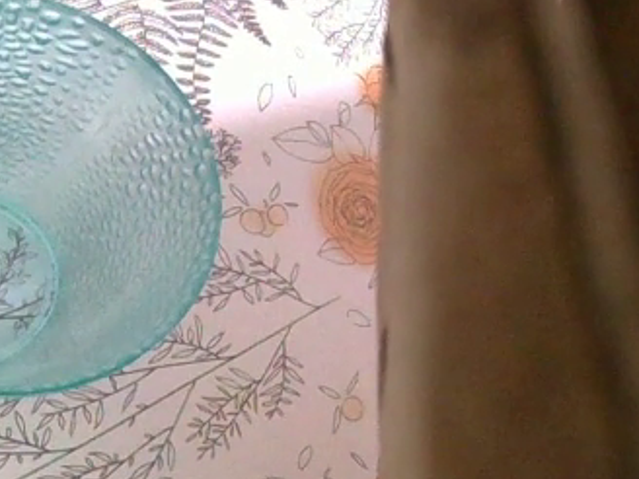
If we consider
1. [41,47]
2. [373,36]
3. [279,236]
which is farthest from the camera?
[373,36]

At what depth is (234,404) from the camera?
0.26m

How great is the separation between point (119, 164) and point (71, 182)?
25 millimetres

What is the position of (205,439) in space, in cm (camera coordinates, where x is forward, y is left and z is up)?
(25.1, 3.6, -6.5)

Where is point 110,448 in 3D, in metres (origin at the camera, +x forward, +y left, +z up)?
(0.237, 0.063, -0.063)

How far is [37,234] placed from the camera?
237 mm

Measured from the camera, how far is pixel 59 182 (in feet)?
0.71

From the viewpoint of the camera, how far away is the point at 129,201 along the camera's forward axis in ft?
0.65

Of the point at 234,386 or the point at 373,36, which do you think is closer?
the point at 234,386

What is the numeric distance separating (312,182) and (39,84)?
129 millimetres

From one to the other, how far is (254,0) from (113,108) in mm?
138

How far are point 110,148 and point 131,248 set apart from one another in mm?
25

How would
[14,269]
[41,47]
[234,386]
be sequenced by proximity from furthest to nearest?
[234,386], [14,269], [41,47]

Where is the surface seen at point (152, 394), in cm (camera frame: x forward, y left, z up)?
(24.7, 5.2, -4.9)

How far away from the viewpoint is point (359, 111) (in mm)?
313

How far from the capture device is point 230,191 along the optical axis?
276 millimetres

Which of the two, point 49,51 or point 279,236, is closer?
point 49,51

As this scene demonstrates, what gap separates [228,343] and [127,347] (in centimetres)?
10.7

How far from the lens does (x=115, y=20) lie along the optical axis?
0.886 feet

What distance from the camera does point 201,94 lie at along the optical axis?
11.01 inches

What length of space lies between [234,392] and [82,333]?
0.07m

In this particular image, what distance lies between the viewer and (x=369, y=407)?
0.28 meters
